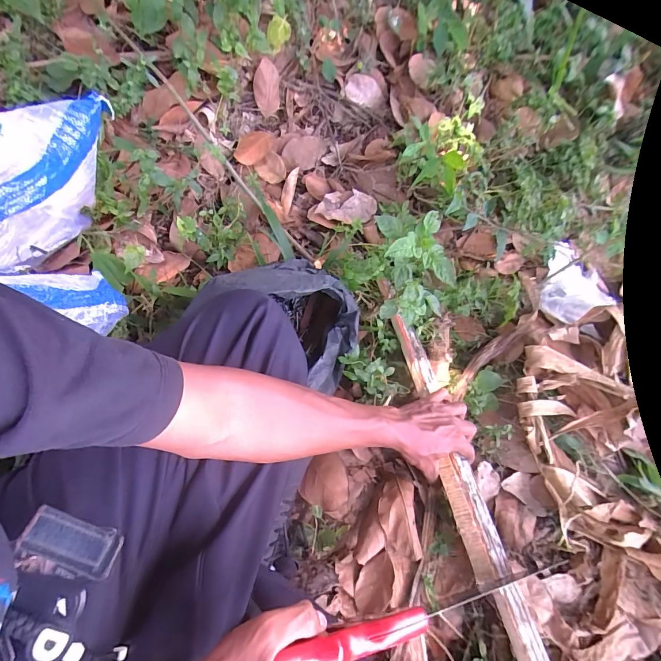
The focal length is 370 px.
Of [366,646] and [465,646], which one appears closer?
[366,646]

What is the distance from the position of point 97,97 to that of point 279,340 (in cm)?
44.6

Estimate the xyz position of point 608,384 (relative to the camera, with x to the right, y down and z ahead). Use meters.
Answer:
(0.407, 0.079, 0.547)

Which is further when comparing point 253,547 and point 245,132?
point 245,132

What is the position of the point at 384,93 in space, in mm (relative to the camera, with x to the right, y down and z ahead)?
(121, -531, 840)

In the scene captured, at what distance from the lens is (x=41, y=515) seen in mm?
305

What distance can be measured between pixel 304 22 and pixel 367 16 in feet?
0.557

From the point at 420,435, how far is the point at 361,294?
0.876 ft

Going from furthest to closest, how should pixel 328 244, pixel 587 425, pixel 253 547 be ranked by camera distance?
pixel 328 244
pixel 587 425
pixel 253 547

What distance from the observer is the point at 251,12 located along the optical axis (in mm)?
616

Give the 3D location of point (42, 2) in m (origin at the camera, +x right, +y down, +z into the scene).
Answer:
(-0.476, -0.543, 0.617)

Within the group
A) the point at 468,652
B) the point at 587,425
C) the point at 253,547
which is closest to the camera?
the point at 253,547

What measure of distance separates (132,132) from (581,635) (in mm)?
1015

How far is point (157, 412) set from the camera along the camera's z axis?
25.9 centimetres

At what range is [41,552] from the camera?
300 millimetres

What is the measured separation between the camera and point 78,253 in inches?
22.88

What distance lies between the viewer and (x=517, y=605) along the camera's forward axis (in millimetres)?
432

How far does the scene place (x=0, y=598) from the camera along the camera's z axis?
0.243m

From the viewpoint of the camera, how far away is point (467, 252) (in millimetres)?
743

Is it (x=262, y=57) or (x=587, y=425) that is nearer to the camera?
(x=587, y=425)

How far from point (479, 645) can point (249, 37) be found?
962mm

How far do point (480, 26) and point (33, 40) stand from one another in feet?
3.111

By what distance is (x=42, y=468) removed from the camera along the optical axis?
1.062 feet
